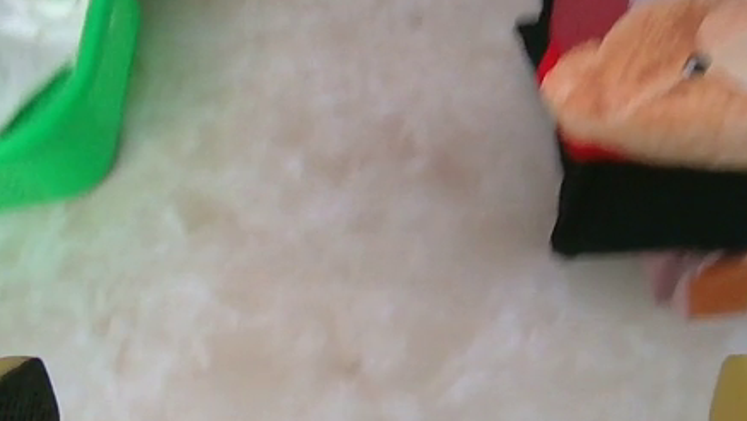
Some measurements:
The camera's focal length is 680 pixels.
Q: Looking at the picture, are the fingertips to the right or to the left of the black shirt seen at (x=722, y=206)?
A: left
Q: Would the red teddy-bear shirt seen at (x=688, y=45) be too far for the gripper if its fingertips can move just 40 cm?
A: no
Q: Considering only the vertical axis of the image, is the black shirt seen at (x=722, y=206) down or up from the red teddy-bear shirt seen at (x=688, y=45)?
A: down
